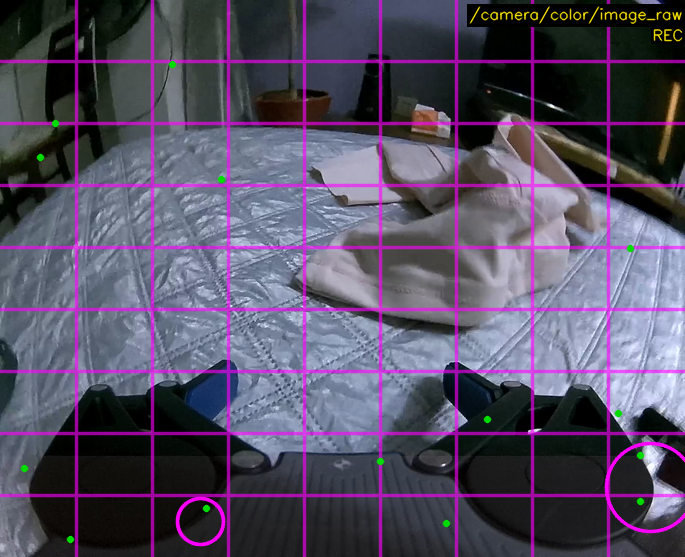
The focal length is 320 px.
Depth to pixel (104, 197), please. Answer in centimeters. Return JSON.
{"estimate_cm": 29.6}
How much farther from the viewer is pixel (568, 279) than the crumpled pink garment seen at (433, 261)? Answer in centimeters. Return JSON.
{"estimate_cm": 6.0}
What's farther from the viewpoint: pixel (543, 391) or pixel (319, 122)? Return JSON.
{"estimate": "pixel (319, 122)"}
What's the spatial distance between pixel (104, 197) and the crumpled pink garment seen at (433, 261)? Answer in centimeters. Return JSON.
{"estimate_cm": 37.3}
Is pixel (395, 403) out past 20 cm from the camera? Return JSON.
{"estimate": false}
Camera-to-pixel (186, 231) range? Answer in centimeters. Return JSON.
{"estimate_cm": 24.4}
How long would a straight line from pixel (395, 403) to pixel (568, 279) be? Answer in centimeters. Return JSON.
{"estimate_cm": 20.0}
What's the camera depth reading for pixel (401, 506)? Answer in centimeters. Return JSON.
{"estimate_cm": 4.7}
